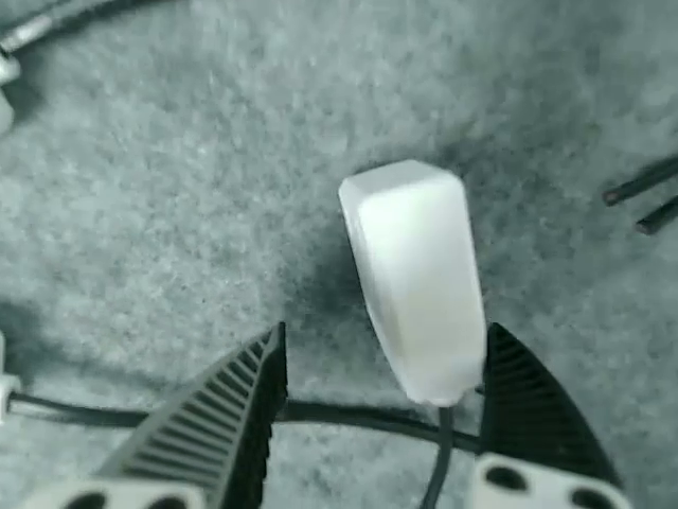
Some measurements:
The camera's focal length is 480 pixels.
Pixel (590, 408) sits deeper in the scene than pixel (448, 87), by 2.3cm.
Between pixel (638, 163) and pixel (626, 476), the one lying at greater depth is pixel (626, 476).
The distance from pixel (626, 476) to pixel (464, 400) is 6.1cm.
The estimated depth of pixel (78, 322) from the camera is 13.4cm.
The actual distance between pixel (78, 322) and pixel (395, 70) is close to 11.0cm.
The image puts pixel (395, 70) at a depth of 12.1cm.
From the lens, pixel (464, 400) is about 14.4cm away.
